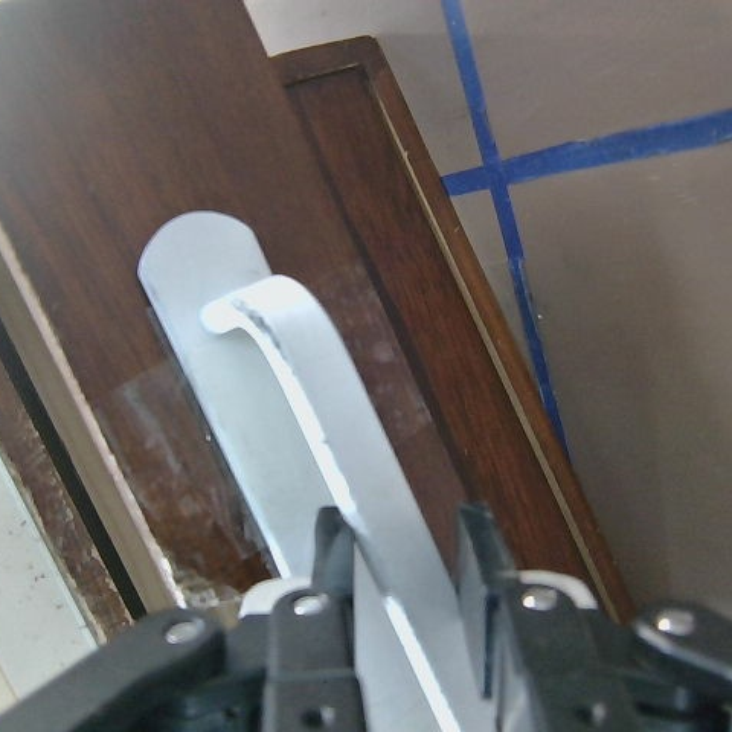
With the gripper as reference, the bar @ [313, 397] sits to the left.
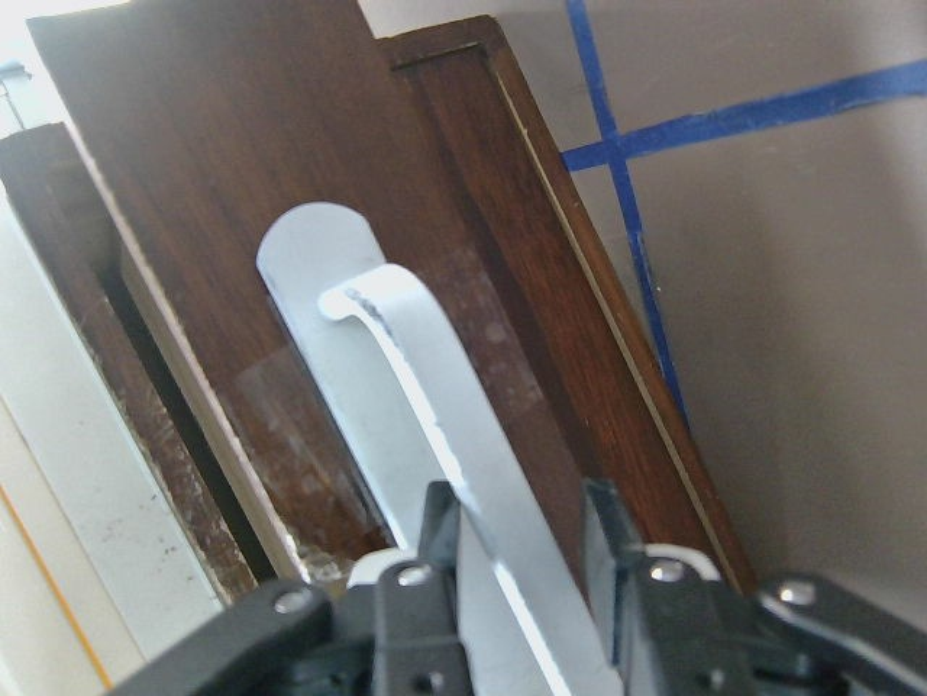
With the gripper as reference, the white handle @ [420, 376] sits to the left.
